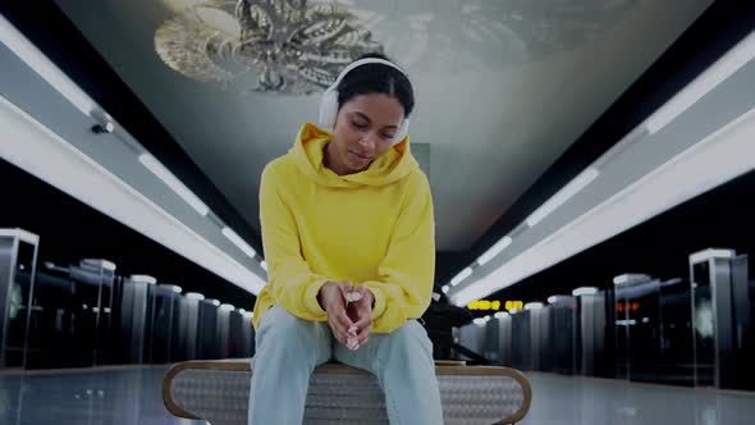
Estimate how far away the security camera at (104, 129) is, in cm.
894.5
